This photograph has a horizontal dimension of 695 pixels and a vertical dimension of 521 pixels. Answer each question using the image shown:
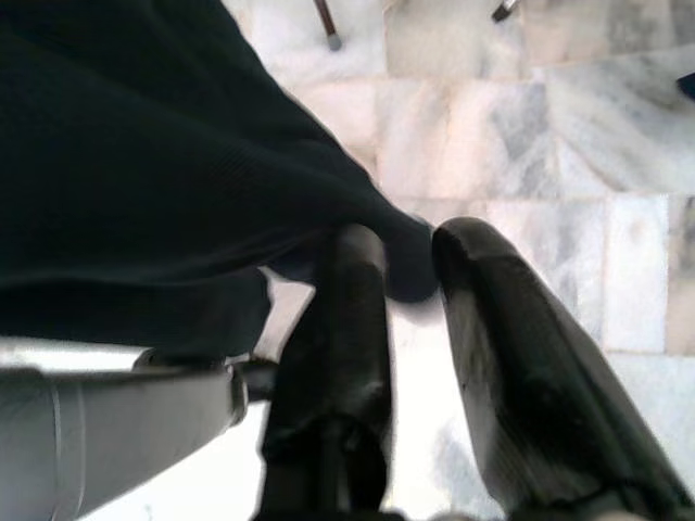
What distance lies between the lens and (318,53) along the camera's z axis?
90.4cm

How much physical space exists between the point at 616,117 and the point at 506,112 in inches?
8.87

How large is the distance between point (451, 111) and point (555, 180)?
0.801 ft

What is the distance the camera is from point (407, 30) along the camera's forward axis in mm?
919

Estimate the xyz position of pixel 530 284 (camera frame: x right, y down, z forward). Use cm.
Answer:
(2.7, 0.4, 6.7)

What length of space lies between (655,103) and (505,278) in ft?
3.523

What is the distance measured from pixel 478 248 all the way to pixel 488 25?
3.336 ft

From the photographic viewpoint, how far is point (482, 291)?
68 mm

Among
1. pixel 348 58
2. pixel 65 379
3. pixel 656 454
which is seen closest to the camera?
pixel 656 454

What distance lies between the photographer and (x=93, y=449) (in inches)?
8.83

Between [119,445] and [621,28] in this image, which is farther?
[621,28]

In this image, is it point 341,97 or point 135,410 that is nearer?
point 135,410

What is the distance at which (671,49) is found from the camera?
36.69 inches

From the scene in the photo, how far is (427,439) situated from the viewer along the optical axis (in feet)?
2.377

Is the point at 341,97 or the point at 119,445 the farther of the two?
the point at 341,97

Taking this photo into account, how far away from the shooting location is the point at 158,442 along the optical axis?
0.287m

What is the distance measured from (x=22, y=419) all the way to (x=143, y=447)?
9.3 centimetres

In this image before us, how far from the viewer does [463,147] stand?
0.858 meters

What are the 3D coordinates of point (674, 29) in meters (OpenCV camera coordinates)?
(0.692, -0.487, 0.943)

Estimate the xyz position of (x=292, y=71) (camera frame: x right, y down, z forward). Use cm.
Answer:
(-12.0, -38.0, 89.4)

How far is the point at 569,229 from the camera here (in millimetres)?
822

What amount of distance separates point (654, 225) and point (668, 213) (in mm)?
41

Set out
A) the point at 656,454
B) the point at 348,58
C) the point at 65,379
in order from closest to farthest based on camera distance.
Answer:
the point at 656,454 → the point at 65,379 → the point at 348,58
